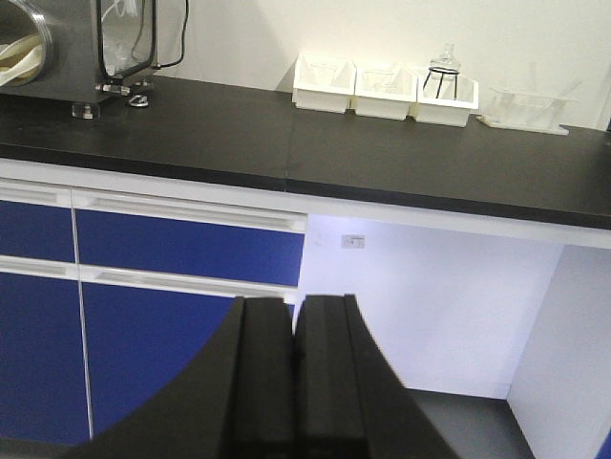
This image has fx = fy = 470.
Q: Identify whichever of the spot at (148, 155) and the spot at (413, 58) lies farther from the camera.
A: spot at (413, 58)
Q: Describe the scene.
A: A lab-like room has a long black countertop above blue drawers and cabinets with pale trim. White bins and glassware sit along the back, and a metal enclosure with a round glove port stands at the left. Dark gripper fingers reach in from the bottom of the view.
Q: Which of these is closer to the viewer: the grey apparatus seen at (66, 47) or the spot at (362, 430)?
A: spot at (362, 430)
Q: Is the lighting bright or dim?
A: The scene is brightly lit, though the gripper in the foreground looks very dark.
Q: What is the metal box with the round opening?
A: It looks like a glovebox
